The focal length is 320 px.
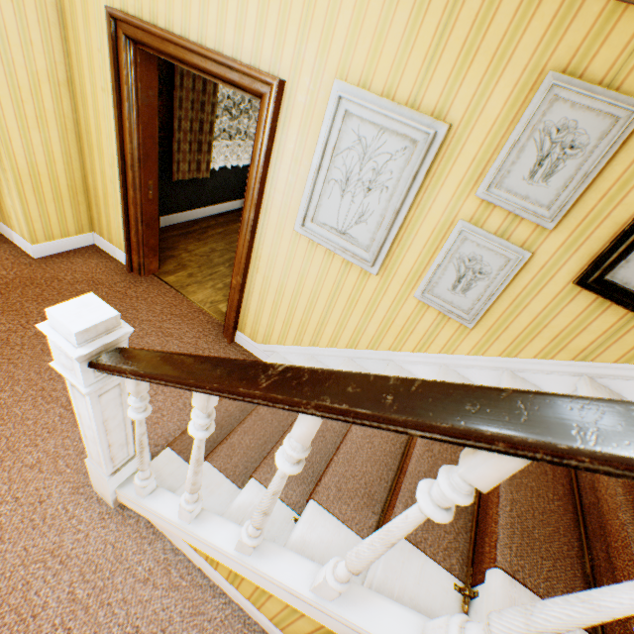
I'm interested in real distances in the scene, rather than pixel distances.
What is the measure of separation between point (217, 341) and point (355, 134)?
7.98ft

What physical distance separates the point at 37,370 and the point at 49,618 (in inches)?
68.9

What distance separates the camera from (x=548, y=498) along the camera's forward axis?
146cm

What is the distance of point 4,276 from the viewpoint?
10.7ft

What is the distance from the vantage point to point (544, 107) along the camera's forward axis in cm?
153

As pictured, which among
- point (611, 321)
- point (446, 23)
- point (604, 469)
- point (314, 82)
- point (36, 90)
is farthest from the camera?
point (36, 90)

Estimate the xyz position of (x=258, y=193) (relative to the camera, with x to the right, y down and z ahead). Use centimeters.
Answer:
(-46, -96, 247)

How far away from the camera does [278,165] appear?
2.37 metres

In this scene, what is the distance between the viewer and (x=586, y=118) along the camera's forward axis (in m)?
1.49

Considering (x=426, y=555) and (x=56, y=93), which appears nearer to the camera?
(x=426, y=555)

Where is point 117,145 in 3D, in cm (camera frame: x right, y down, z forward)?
(-189, -163, 300)

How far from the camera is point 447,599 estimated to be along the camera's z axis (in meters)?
1.25

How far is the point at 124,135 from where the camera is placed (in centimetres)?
296

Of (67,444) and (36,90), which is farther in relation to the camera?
(36,90)

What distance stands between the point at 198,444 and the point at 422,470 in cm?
113

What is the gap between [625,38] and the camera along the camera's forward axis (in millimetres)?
1340

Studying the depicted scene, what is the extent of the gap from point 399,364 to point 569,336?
44.1 inches

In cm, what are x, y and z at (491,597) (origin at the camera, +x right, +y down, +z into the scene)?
(61, 98, 111)

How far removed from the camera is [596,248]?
66.2 inches

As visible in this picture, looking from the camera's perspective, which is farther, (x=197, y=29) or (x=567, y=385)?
(x=197, y=29)

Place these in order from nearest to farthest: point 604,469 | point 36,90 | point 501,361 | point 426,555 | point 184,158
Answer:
point 604,469 < point 426,555 < point 501,361 < point 36,90 < point 184,158

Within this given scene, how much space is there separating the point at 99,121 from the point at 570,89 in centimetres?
378

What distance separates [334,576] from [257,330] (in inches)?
95.5
